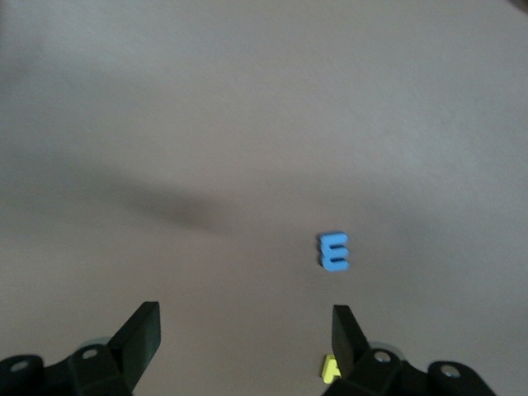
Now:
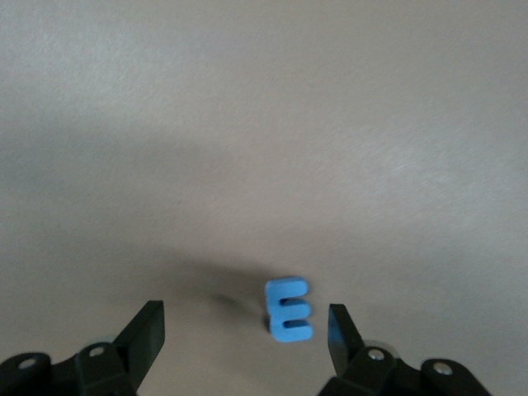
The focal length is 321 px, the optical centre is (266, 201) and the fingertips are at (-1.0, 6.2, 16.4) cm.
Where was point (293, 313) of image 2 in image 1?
[337, 253]
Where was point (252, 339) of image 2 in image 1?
[310, 269]
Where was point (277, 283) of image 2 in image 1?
[328, 235]
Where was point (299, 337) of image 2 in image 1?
[341, 268]
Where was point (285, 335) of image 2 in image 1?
[332, 266]
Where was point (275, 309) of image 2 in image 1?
[326, 251]
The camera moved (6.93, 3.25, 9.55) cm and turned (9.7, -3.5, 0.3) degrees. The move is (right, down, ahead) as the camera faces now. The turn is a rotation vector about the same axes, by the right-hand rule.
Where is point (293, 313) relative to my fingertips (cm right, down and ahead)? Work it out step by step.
In image 1: (337, 253)
Lens distortion: small
With the camera's turn undone = (337, 253) rotated by (-9.7, 3.5, -0.3) degrees = (362, 312)
Disparity in x = 362 - 293 = 69 px
Pixels from centre = 362 - 266 = 96 px
Depth = (focal length * move right - pixels from centre * move ahead) / disparity = (321 * 6.93 - 96 * 9.55) / 69 = (2224.53 - 916.8) / 69 = 1307.73 / 69 = 19.0 cm
Right of the camera = (x - centre x) * depth / focal length = (293 - 266) * 19.0 / 321 = 1.6 cm
Down from the camera = (y - centre y) * depth / focal length = (313 - 201) * 19.0 / 321 = 6.6 cm
From the fingertips = (right, down, depth) - fingertips = (1.6, 6.6, 19.0) - (-1.0, 6.2, 16.4) = (2.6, 0.4, 2.6) cm
Between the fingers? no
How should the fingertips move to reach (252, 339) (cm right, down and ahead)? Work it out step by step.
In image 1: (310, 269)
Lens distortion: small
With the camera's turn undone = (310, 269) rotated by (-9.7, 3.5, -0.3) degrees = (334, 329)
Disparity in x = 334 - 252 = 82 px
Pixels from centre = 334 - 266 = 68 px
Depth = (focal length * move right - pixels from centre * move ahead) / disparity = (321 * 6.93 - 68 * 9.55) / 82 = (2224.53 - 649.4) / 82 = 1575.13 / 82 = 19.2 cm
Right of the camera = (x - centre x) * depth / focal length = (252 - 266) * 19.2 / 321 = -0.8 cm
Down from the camera = (y - centre y) * depth / focal length = (339 - 201) * 19.2 / 321 = 8.3 cm
From the fingertips = (right, down, depth) - fingertips = (-0.8, 8.3, 19.2) - (-1.0, 6.2, 16.4) = (0.2, 2.1, 2.8) cm
Between the fingers? no
